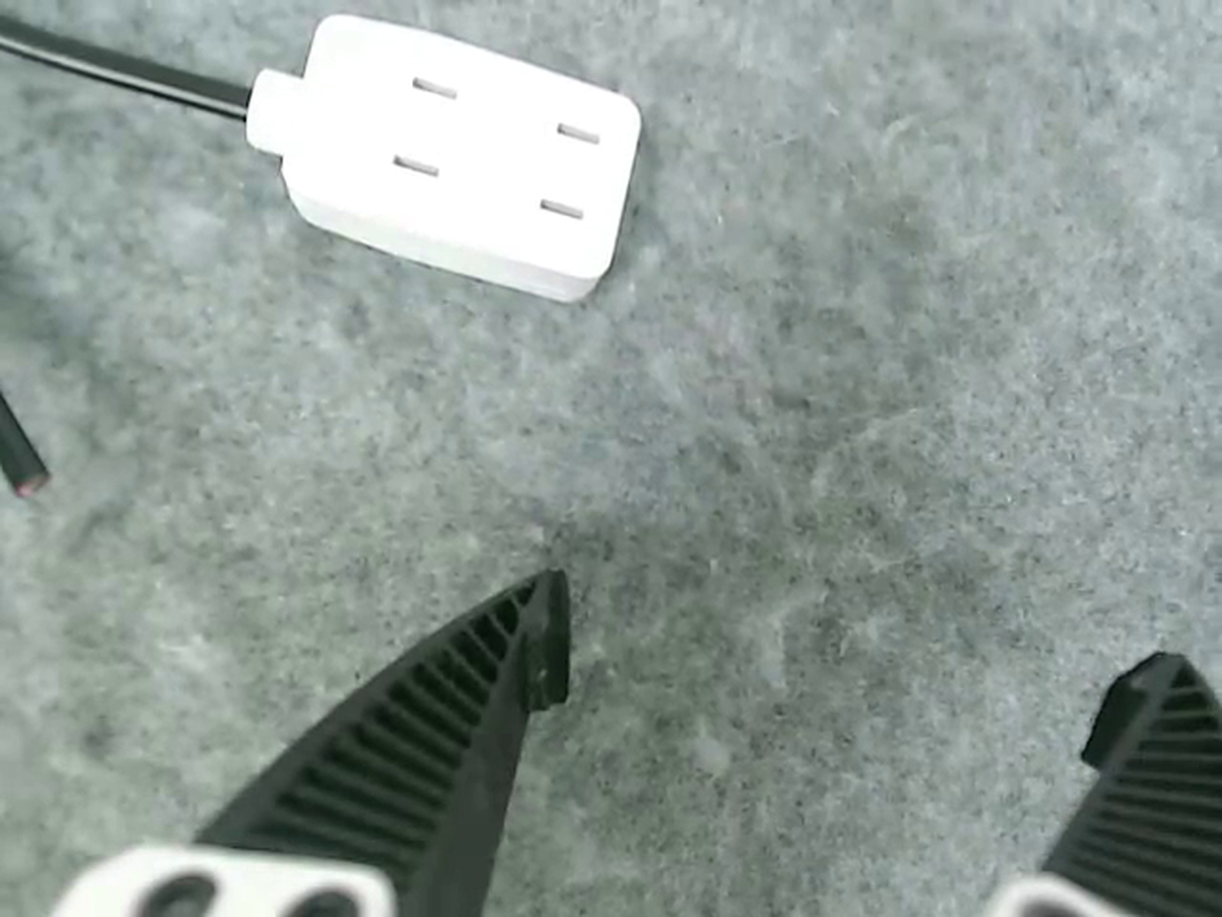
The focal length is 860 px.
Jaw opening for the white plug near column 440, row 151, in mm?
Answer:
33 millimetres
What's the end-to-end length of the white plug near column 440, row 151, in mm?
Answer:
56 millimetres
